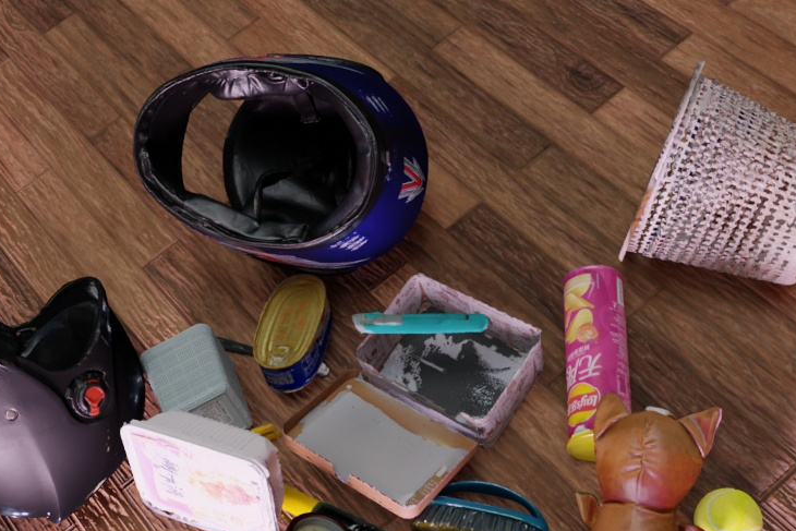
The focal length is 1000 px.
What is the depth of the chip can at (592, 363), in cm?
108.9
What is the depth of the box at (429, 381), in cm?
108.6
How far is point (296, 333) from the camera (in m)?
1.147
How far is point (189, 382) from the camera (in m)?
1.089
